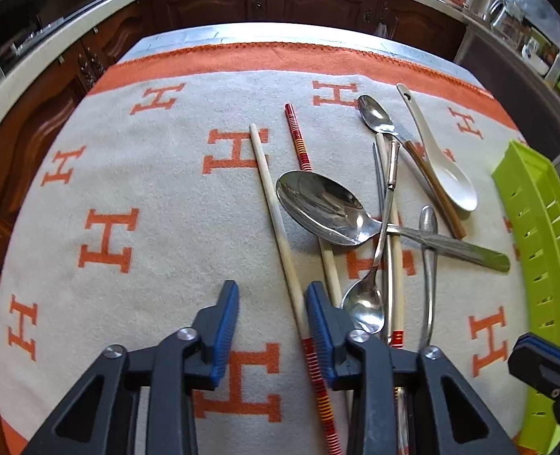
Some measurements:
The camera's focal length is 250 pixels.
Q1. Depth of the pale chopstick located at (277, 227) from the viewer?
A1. Around 5.7 inches.

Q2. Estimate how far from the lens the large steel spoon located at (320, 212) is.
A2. Around 5.1 inches.

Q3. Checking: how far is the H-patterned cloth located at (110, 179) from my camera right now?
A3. Around 6.1 inches.

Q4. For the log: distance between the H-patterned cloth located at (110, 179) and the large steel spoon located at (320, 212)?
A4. Around 6.1 inches.

